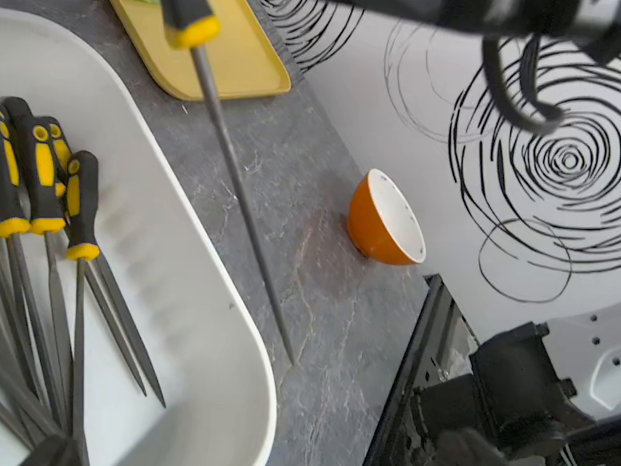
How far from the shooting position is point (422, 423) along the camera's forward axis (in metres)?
0.502

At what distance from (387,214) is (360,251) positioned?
59 mm

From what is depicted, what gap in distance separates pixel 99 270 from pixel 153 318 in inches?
1.69

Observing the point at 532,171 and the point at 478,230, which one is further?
the point at 478,230

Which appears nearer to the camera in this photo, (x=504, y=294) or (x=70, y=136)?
(x=70, y=136)

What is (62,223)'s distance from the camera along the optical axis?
9.89 inches

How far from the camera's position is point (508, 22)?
111mm

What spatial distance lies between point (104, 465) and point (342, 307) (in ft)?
0.993

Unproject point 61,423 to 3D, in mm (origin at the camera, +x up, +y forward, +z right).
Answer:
(-84, 230, -119)

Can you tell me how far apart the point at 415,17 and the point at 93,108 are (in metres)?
0.226

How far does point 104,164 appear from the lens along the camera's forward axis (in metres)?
0.285

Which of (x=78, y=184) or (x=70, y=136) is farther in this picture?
(x=70, y=136)

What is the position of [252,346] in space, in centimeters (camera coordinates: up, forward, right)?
(-5.9, 28.3, -3.5)

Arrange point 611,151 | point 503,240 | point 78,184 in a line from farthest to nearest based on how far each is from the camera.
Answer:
1. point 503,240
2. point 611,151
3. point 78,184

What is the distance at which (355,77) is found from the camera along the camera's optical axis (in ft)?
2.530

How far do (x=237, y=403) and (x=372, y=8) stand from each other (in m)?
0.224

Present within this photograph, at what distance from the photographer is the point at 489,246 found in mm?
776

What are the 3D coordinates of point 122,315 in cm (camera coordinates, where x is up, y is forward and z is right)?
(-4.5, 28.2, -11.2)

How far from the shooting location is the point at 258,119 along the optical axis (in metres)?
0.546

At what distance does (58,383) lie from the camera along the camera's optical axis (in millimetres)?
236

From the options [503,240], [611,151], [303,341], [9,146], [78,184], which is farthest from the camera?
[503,240]

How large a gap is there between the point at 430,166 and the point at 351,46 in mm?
216

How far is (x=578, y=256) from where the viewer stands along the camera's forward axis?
74.1 cm
